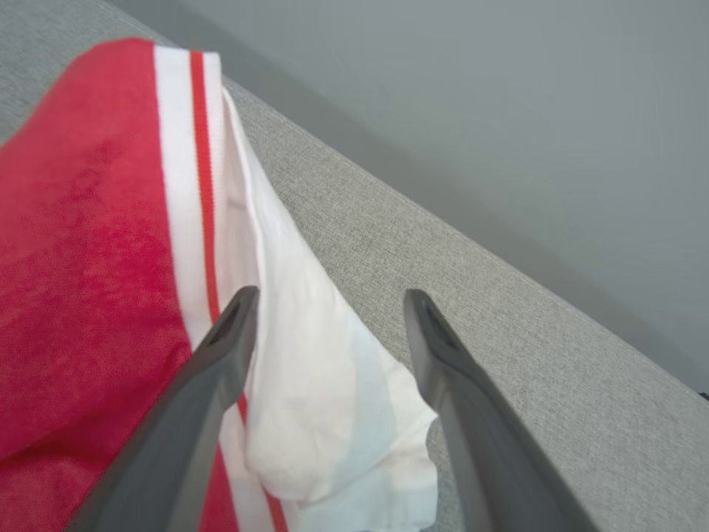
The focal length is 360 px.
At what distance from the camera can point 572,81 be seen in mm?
251

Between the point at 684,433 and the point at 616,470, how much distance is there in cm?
6.9

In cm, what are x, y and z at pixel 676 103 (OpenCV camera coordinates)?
(19.9, -10.0, 23.3)

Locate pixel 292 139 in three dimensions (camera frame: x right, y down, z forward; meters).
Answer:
(-0.035, -0.071, 0.199)

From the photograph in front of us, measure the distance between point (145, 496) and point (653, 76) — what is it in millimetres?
316

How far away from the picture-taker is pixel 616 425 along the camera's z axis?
0.196m

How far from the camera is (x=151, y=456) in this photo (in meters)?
0.058

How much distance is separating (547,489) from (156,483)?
63 millimetres

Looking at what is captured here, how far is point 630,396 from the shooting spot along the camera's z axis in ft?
0.689

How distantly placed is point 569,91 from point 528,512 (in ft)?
0.924

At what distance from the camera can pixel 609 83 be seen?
0.242 metres

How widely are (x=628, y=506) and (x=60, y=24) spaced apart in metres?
0.360

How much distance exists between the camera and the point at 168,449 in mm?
61

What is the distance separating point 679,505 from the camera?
0.620ft

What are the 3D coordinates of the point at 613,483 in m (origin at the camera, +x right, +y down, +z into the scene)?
(0.123, 0.103, 0.179)

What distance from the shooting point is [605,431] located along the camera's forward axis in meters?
0.191

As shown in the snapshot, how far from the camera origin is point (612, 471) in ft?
0.596
